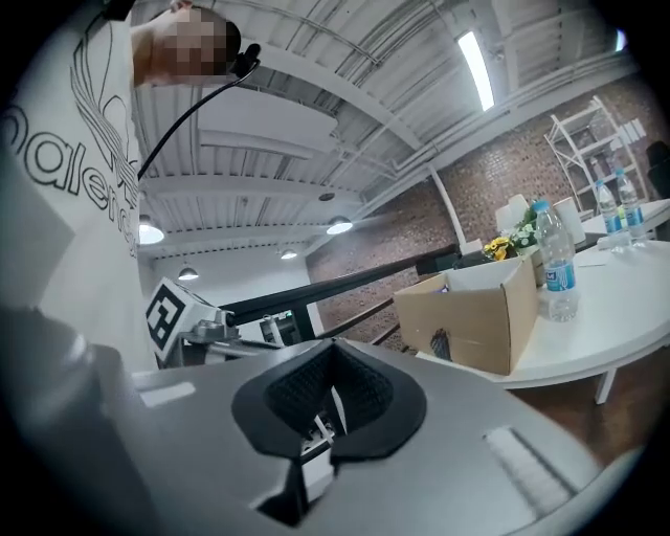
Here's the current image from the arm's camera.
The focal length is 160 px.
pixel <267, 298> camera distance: 50 centimetres
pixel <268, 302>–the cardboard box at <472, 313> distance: 52 centimetres
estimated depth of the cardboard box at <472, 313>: 17 centimetres
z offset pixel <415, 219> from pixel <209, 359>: 289 centimetres
